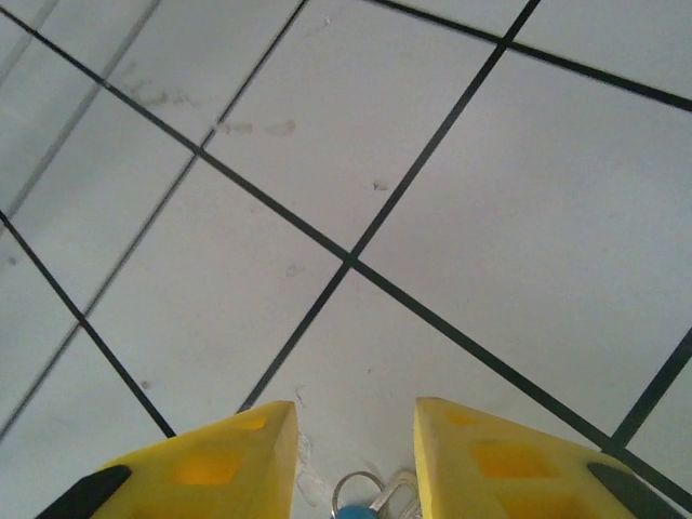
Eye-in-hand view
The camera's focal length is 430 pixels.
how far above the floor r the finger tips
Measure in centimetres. 5.3 cm
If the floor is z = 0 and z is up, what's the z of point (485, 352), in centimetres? 0.0 cm
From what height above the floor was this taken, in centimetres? 14.6 cm
